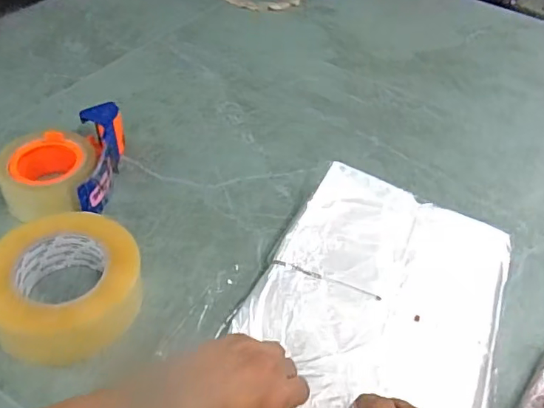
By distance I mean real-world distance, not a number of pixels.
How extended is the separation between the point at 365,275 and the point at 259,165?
223 mm

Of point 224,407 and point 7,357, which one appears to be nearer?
point 224,407

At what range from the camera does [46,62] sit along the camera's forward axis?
0.76 meters

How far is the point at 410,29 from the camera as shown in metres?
1.02

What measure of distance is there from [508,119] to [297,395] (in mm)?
648

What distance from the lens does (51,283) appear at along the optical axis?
0.49m

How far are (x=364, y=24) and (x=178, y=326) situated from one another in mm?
779

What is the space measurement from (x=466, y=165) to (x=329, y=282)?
32.5 cm

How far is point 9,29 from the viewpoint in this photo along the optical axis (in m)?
0.81

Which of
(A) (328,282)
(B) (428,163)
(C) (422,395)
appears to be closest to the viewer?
(C) (422,395)

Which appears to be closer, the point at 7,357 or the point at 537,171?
the point at 7,357

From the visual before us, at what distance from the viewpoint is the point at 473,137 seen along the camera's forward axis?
0.74 metres

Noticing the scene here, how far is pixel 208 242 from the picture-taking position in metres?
0.55

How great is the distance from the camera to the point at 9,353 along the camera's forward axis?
0.42m

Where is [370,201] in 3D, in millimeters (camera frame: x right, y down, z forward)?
(113, -3, 565)

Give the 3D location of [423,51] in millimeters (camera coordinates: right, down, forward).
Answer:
(296, -298, 951)

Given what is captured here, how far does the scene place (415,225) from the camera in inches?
21.69

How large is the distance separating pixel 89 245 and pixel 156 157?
184 mm

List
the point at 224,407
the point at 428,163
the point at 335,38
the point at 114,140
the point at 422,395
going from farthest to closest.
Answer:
the point at 335,38, the point at 428,163, the point at 114,140, the point at 422,395, the point at 224,407

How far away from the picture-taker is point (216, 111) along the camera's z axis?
719 mm

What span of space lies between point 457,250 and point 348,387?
0.682ft

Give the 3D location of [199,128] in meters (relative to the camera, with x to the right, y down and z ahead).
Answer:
(-0.102, -0.105, 0.686)

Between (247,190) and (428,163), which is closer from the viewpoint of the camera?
(247,190)
